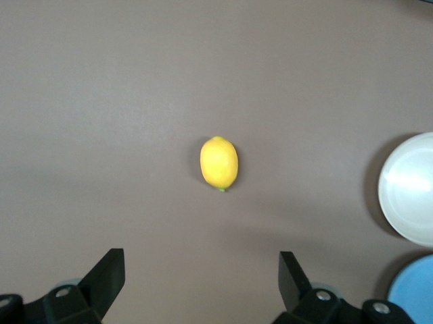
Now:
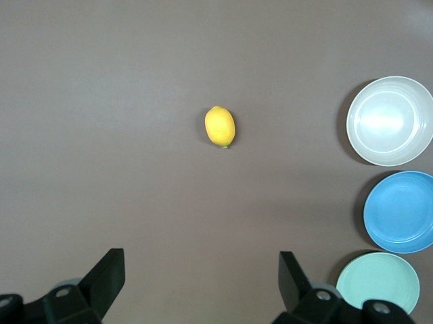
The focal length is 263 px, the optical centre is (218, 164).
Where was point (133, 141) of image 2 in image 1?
[105, 164]
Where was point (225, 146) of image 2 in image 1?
[222, 189]
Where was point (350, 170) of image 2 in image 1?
[375, 241]
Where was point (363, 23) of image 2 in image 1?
[411, 64]
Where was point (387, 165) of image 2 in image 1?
[423, 243]
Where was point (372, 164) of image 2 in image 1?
[405, 238]
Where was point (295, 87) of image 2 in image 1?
[320, 127]
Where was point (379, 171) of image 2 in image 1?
[413, 248]
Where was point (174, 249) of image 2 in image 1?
[135, 312]
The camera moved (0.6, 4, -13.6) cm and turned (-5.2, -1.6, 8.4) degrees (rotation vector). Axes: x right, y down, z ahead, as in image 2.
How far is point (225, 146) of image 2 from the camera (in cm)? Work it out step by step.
In image 1: (222, 189)
Lens distortion: small
Without the rotation = (222, 189) rotated by (5.2, 1.6, -8.4) degrees = (231, 164)
Shift in y = 164 − 146 = 18 px
Pixels from centre = 164 − 164 = 0 px
Depth = (focal length × move down − pixels from centre × move ahead) / shift = (263 × 4 − 0 × (-13.6)) / 18 = (1052 − 0) / 18 = 1052 / 18 = 58.4 cm
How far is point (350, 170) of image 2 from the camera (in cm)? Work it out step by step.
In image 1: (375, 241)
Lens distortion: small
Without the rotation = (375, 241) rotated by (5.2, 1.6, -8.4) degrees = (390, 193)
Shift in x = 390 − 350 = 40 px
Pixels from centre = 390 − 218 = 172 px
Depth = (focal length × move right − pixels from centre × move ahead) / shift = (263 × 0.6 − 172 × (-13.6)) / 40 = (157.8 − (-2339.2)) / 40 = 2497 / 40 = 62.4 cm
